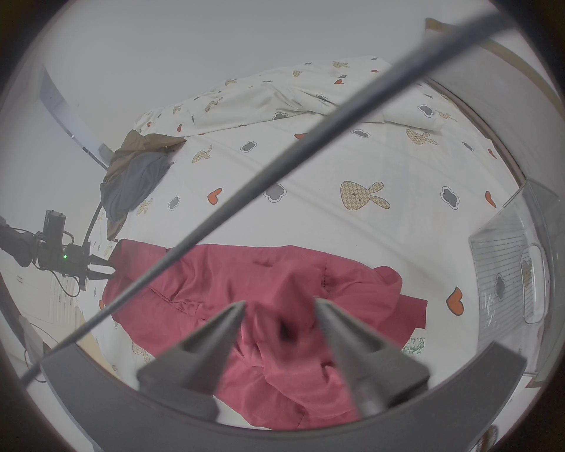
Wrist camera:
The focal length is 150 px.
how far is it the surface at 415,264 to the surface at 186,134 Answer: 88 cm or so.
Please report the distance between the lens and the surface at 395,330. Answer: About 13 cm from the camera.
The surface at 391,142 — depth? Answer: I'd say 27 cm.
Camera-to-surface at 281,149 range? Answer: 33 cm, roughly.
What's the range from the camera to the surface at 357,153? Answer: The camera is 27 cm from the surface at 357,153.
